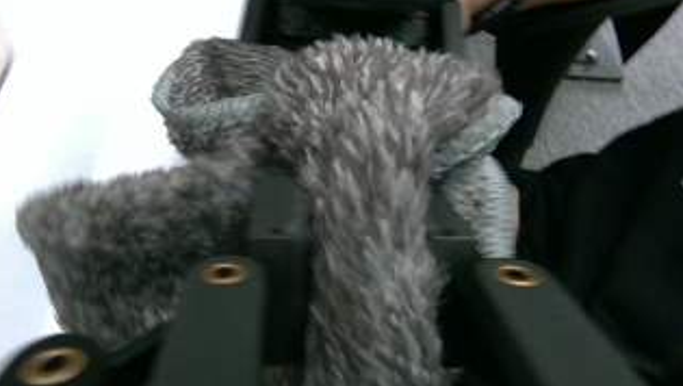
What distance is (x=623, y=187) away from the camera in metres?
0.394

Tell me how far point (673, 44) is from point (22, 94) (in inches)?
68.20

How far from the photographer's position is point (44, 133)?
0.957 ft

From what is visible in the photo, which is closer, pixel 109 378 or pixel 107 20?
pixel 109 378

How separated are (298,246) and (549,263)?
33.4cm

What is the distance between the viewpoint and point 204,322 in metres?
0.060

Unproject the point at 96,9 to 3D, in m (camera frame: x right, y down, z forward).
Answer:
(-0.200, -0.149, 0.358)

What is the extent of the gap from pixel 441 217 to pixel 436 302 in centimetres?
1.6

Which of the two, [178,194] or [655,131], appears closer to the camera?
[178,194]

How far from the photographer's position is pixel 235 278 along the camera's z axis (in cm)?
7.1

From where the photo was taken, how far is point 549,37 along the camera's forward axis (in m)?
0.429

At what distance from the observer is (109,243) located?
9.9 cm

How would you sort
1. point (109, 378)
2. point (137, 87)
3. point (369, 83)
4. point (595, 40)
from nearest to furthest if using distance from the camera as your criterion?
point (109, 378) → point (369, 83) → point (137, 87) → point (595, 40)

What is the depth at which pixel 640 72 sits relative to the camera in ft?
4.586

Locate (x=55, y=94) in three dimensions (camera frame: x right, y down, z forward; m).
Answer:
(-0.201, -0.069, 0.309)

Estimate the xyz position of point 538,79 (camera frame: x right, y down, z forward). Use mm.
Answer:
(195, -114, 482)

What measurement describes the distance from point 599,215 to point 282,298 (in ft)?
1.201

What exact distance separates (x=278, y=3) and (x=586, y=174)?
1.151ft

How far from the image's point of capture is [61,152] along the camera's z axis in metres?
0.286

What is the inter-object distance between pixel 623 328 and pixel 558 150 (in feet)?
3.224

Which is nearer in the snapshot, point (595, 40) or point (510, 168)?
point (510, 168)

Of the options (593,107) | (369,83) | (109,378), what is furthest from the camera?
(593,107)

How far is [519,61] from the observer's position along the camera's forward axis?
46.5cm
